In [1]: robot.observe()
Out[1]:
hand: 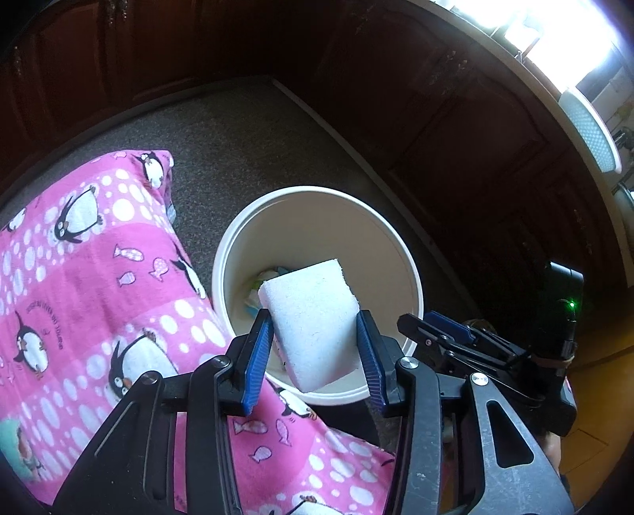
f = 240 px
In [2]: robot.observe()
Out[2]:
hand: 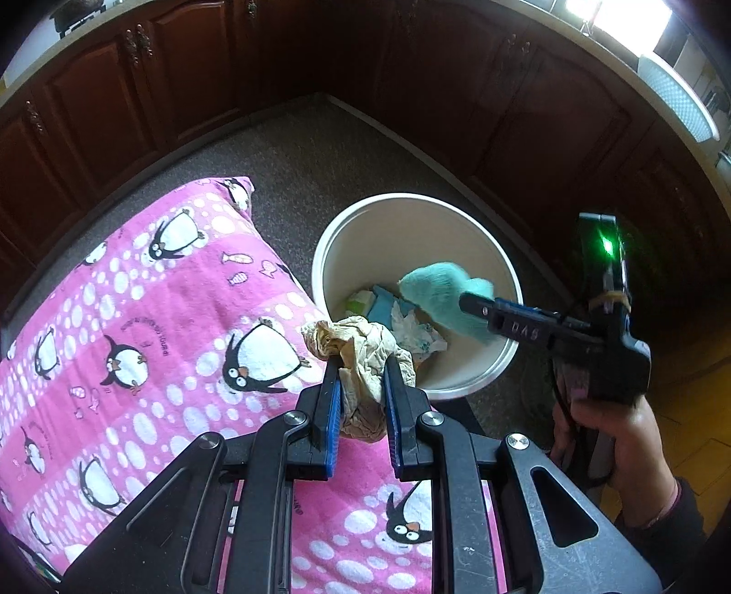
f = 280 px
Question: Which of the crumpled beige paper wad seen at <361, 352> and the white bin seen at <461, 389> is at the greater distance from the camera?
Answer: the white bin

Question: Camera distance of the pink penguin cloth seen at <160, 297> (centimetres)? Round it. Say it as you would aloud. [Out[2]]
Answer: eighteen centimetres

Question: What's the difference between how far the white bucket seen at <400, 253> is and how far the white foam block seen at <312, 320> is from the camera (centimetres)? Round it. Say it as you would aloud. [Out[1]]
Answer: twenty-three centimetres

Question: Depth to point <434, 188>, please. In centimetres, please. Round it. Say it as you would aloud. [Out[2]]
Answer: one hundred two centimetres

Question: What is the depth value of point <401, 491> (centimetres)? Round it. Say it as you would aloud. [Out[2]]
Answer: fourteen centimetres

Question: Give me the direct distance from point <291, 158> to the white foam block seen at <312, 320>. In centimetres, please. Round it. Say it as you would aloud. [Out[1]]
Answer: ninety-six centimetres

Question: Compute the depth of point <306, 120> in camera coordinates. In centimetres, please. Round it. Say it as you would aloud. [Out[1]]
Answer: one hundred eight centimetres

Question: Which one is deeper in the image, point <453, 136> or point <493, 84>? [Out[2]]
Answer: point <453, 136>

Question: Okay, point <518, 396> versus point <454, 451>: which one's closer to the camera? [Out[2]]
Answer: point <454, 451>

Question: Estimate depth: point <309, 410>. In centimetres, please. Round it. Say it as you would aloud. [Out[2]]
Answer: eight centimetres

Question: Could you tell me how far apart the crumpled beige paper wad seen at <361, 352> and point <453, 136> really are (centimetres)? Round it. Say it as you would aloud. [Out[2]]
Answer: one hundred two centimetres

